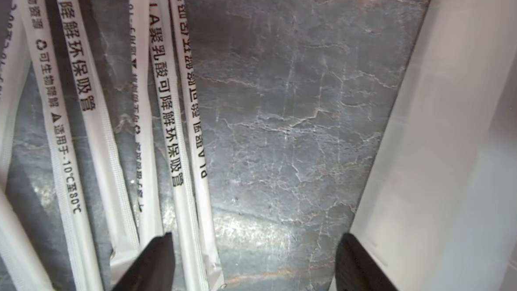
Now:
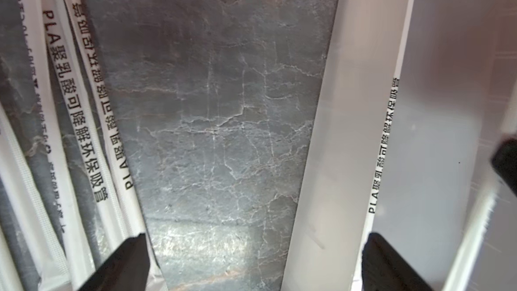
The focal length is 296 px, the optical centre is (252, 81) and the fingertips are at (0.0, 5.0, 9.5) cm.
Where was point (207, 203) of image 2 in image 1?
[270, 201]
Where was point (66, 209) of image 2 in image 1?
[146, 190]
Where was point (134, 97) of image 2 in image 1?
[217, 87]
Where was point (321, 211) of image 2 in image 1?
[381, 225]
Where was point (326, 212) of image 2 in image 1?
[385, 226]
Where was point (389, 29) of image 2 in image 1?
[493, 53]
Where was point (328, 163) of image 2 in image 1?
[394, 178]
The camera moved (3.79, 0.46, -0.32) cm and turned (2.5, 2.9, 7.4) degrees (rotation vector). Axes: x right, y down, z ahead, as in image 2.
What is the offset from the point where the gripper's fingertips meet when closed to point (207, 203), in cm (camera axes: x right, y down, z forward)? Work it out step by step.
Same point in image 1: (270, 201)
Lens distortion: small
Without the rotation = (270, 201) rotated by (-2.5, -2.9, -7.4) degrees = (272, 213)
Disparity in x = 272 - 207 = 65 px
Pixels from centre = 272 - 252 = 20 px
Depth = (focal length * move right - pixels from centre * move ahead) / disparity = (296 * 3.79 - 20 * (-0.32)) / 65 = (1121.84 - (-6.4)) / 65 = 1128.24 / 65 = 17.4 cm
Right of the camera: about -2.6 cm
Down from the camera: about 6.7 cm
From the fingertips = (right, down, depth) - fingertips = (-2.6, 6.7, 17.4) - (0.0, 5.0, 9.5) = (-2.6, 1.7, 7.9) cm
Would closing now pinch that exact spot? no
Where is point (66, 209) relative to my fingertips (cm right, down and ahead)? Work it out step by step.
Same point in image 1: (146, 190)
Lens distortion: small
Without the rotation = (146, 190) rotated by (-2.5, -2.9, -7.4) degrees = (143, 221)
Disparity in x = 143 - 66 = 77 px
Pixels from centre = 143 - 252 = -109 px
Depth = (focal length * move right - pixels from centre * move ahead) / disparity = (296 * 3.79 - (-109) * (-0.32)) / 77 = (1121.84 - 34.88) / 77 = 1086.96 / 77 = 14.1 cm
Right of the camera: about -8.8 cm
Down from the camera: about 5.8 cm
From the fingertips = (right, down, depth) - fingertips = (-8.8, 5.8, 14.1) - (0.0, 5.0, 9.5) = (-8.8, 0.8, 4.6) cm
Would closing now pinch that exact spot? no
